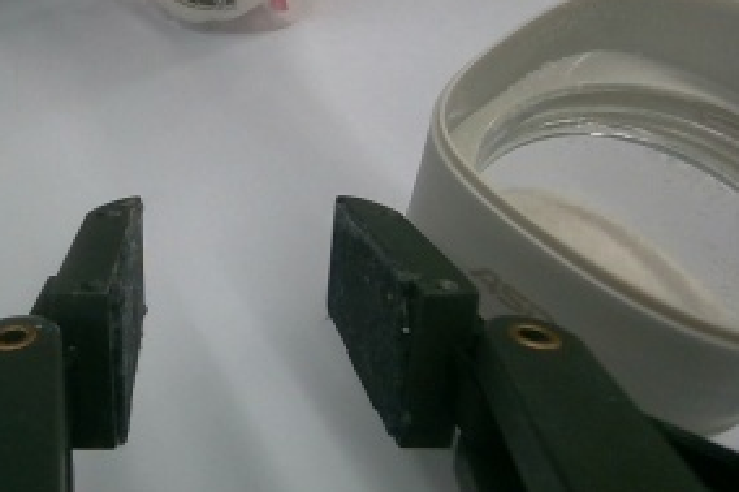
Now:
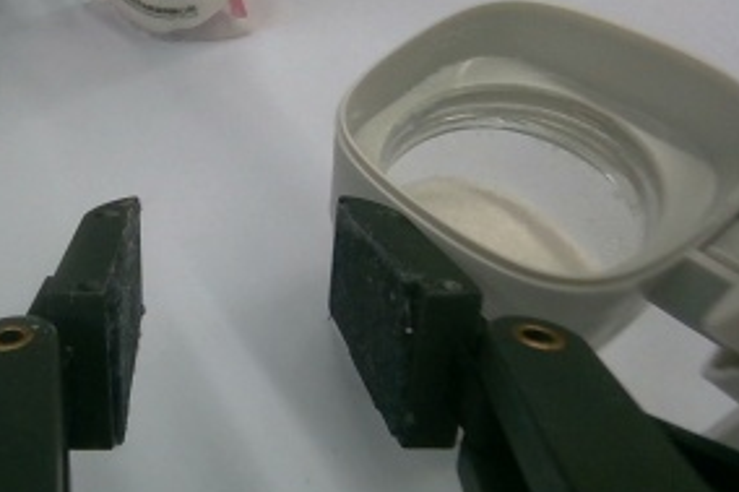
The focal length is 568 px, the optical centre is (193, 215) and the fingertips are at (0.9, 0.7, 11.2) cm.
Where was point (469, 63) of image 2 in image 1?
[580, 59]
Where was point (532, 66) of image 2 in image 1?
[656, 63]
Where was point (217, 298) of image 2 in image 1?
[241, 296]
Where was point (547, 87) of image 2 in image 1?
[674, 88]
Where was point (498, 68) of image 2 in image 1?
[614, 66]
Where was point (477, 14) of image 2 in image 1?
out of view
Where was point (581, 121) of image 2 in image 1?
[714, 128]
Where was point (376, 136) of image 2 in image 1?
[472, 137]
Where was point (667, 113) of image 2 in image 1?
out of view
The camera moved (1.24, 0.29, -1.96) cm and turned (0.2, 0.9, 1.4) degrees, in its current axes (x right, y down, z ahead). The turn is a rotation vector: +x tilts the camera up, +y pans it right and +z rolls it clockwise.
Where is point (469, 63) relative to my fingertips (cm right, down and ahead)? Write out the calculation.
In image 1: (580, 59)
Lens distortion: small
With the camera's turn undone = (580, 59) rotated by (-0.2, -0.9, -1.4) degrees = (563, 54)
Shift in x = 563 - 469 = 94 px
Pixels from centre = 563 - 193 = 370 px
Depth = (focal length · move right - pixels from centre · move ahead) / shift = (568 · 1.24 - 370 · (-1.96)) / 94 = (704.32 - (-725.2)) / 94 = 1429.52 / 94 = 15.2 cm
Right of the camera = (x - centre x) · depth / focal length = (469 - 193) · 15.2 / 568 = 7.4 cm
Down from the camera = (y - centre y) · depth / focal length = (63 - 215) · 15.2 / 568 = -4.1 cm
From the fingertips = (right, down, depth) - fingertips = (7.4, -4.1, 15.2) - (0.9, 0.7, 11.2) = (6.5, -4.8, 4.0) cm
Would the fingertips close on that exact spot? no
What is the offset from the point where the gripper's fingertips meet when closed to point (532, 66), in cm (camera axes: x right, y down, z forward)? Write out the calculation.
In image 1: (656, 63)
Lens distortion: small
With the camera's turn undone = (656, 63) rotated by (-0.2, -0.9, -1.4) degrees = (637, 56)
Shift in x = 637 - 532 = 105 px
Pixels from centre = 637 - 193 = 444 px
Depth = (focal length · move right - pixels from centre · move ahead) / shift = (568 · 1.24 - 444 · (-1.96)) / 105 = (704.32 - (-870.24)) / 105 = 1574.56 / 105 = 15.0 cm
Right of the camera = (x - centre x) · depth / focal length = (532 - 193) · 15.0 / 568 = 9.0 cm
Down from the camera = (y - centre y) · depth / focal length = (66 - 215) · 15.0 / 568 = -3.9 cm
From the fingertips = (right, down, depth) - fingertips = (9.0, -3.9, 15.0) - (0.9, 0.7, 11.2) = (8.1, -4.6, 3.8) cm
Would the fingertips close on that exact spot? no
